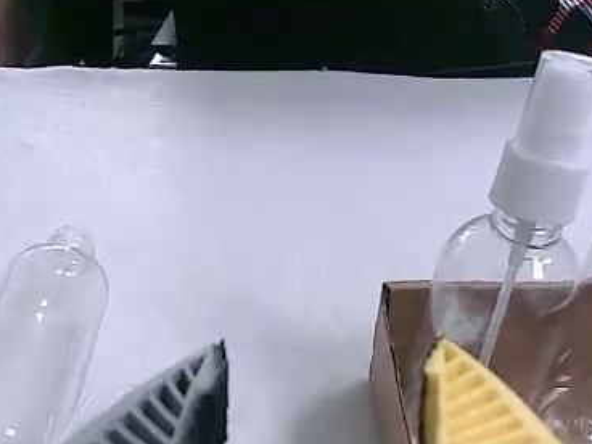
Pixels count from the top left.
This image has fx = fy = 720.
Input: At what distance from the camera does the spot at (20, 92) appear?
Output: Approximately 0.45m
Input: Pick the farther one: the spot at (557, 57) or the spot at (20, 208).
Output: The spot at (20, 208)
Input: Find the distance between the spot at (380, 214) and the camera.
Output: Approximately 0.37m
Input: In this picture, how far from the camera is the spot at (180, 39)?
Output: Approximately 0.66m
